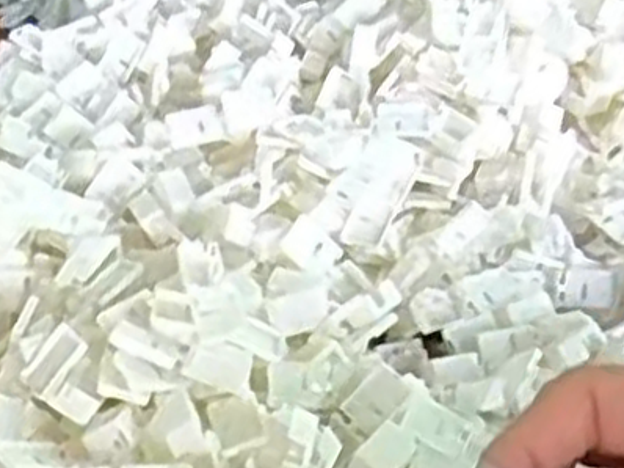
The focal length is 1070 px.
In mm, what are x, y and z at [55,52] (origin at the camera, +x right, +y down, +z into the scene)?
(-149, -105, 635)

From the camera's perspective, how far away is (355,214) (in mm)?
505

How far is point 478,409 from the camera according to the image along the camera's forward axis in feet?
1.496

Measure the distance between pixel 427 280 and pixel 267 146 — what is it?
103 mm

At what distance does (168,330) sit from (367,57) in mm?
217

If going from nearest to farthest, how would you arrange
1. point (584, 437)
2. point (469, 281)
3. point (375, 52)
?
point (584, 437) < point (469, 281) < point (375, 52)

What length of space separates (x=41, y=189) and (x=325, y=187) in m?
0.134

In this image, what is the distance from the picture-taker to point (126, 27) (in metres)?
0.644

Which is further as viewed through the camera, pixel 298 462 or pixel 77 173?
pixel 77 173

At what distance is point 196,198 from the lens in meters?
0.519

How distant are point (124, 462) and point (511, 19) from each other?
0.322 meters

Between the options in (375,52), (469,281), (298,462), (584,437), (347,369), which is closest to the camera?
(584,437)

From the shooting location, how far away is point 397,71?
0.571 m

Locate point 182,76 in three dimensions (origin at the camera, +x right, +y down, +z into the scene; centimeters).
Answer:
(-7.4, -9.1, 62.6)

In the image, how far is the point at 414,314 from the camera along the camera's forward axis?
505 millimetres

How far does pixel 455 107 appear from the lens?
1.815 ft

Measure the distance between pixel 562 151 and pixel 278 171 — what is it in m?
0.151

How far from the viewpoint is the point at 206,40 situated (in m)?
0.672

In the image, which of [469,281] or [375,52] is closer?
[469,281]

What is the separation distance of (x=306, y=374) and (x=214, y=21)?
0.292 m

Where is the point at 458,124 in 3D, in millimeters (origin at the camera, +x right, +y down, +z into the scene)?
(75, -56, 550)

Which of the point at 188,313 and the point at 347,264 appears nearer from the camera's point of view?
the point at 188,313

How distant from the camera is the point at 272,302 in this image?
45.5 centimetres
